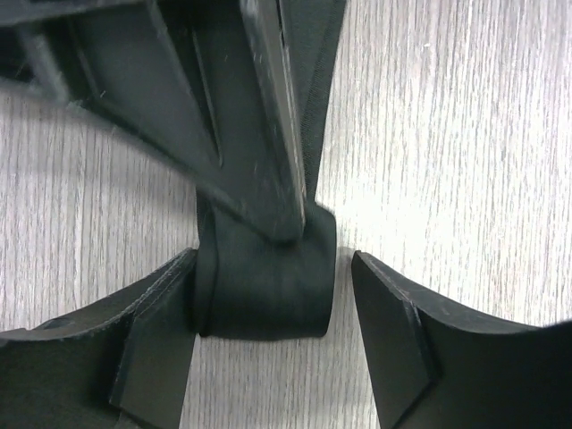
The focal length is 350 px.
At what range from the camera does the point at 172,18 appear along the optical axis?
79 millimetres

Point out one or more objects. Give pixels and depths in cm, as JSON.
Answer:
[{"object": "small roll", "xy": [268, 290], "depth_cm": 13.6}]

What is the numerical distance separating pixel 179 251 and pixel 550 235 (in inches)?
6.63

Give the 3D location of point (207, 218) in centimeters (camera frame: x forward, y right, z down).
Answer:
(14.6, -3.3, 0.1)

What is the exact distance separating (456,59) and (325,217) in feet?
0.306

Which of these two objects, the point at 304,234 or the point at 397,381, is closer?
the point at 397,381

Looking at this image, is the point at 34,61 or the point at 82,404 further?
the point at 34,61

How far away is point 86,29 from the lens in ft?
0.286

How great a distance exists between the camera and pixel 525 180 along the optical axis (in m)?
0.158

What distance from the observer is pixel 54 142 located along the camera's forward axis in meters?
0.150

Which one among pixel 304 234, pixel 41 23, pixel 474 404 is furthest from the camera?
pixel 304 234

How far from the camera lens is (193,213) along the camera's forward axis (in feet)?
0.501

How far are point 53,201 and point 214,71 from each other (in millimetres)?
108

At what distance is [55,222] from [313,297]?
4.51 inches

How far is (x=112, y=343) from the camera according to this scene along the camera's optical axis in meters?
0.069

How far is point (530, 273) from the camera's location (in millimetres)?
159

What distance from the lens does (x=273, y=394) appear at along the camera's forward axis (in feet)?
0.507

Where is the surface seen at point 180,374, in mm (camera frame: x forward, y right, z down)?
(114, -35, 52)
